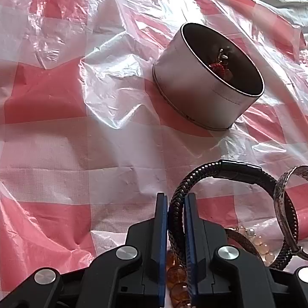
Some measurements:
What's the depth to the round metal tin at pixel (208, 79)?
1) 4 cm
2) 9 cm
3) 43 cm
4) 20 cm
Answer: 4) 20 cm
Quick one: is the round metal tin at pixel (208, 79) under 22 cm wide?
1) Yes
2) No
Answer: 1) Yes
